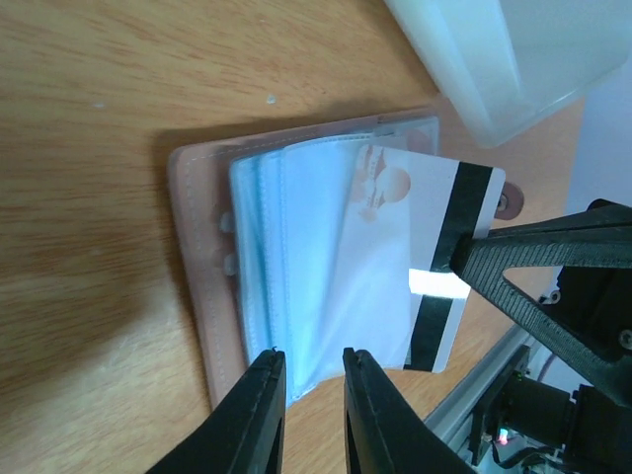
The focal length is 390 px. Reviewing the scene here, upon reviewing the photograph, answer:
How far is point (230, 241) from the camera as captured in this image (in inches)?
4.55

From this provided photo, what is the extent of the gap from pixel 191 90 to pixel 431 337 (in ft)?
0.404

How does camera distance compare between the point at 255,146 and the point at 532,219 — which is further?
the point at 532,219

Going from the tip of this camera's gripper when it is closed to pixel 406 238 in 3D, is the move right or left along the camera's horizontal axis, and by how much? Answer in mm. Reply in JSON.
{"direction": "right", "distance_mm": 34}

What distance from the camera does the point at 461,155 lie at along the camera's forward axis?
24.8 cm

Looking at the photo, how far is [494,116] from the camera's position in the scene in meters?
0.175

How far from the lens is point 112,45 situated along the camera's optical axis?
8.5cm

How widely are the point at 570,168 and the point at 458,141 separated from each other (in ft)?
1.543

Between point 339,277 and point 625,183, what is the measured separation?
66.3cm

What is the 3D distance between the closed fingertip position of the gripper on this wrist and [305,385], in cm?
5.1

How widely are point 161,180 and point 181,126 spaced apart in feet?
0.049

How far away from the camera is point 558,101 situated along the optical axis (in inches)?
6.95

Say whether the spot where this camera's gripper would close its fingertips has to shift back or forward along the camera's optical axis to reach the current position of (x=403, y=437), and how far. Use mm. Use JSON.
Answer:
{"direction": "back", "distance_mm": 38}

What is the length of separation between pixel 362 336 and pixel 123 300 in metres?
0.086

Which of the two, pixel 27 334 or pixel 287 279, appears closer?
pixel 27 334

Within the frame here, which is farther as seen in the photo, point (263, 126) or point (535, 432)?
point (535, 432)

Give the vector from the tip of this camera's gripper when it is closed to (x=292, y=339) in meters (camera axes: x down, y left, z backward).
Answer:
(0.002, 0.008, -0.037)

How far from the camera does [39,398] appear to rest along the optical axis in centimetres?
8.6

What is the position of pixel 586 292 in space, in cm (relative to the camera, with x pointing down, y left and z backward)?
(2.4, -11.0, -15.5)

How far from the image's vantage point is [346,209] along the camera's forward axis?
0.452 feet

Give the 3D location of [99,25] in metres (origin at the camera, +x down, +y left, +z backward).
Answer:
(-0.045, 0.046, -0.083)

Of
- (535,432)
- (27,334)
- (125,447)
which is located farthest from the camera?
(535,432)

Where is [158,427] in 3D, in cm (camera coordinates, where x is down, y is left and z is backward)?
(5.6, 4.5, -11.1)

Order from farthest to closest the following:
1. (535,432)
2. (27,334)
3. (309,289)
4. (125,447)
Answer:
1. (535,432)
2. (309,289)
3. (125,447)
4. (27,334)

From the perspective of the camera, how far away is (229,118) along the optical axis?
4.39 inches

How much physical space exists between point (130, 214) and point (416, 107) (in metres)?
0.150

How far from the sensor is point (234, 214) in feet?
0.372
